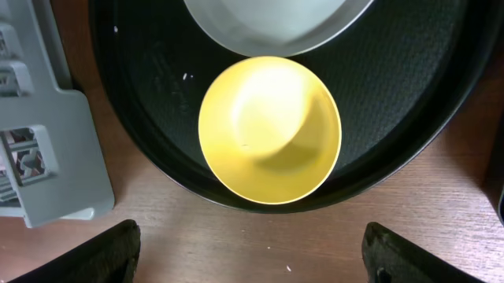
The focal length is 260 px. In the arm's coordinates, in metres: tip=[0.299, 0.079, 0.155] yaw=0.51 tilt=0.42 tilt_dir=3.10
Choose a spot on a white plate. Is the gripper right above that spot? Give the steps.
White plate: pixel (273, 27)
Where the gripper would land: (310, 146)
Error right in the image ≈ -0.039 m
Error up in the image ≈ 0.106 m
Image right, in the arm's axes = (cos(yaw), sin(yaw)) = (cos(0.51), sin(0.51)) = (0.873, 0.488)
Image up, in the arm's axes = (-sin(yaw), cos(yaw)) = (-0.488, 0.873)
Move = error right × image right + error up × image up = -0.039 × (0.873, 0.488) + 0.106 × (-0.488, 0.873) = (-0.086, 0.074) m
New position = tip + move = (0.299, 0.079) + (-0.086, 0.074) = (0.213, 0.153) m
Length of the move = √((-0.086)² + 0.074²) = 0.113 m
Lined up (within 0.02 m)? 0.113 ≥ 0.02, so no
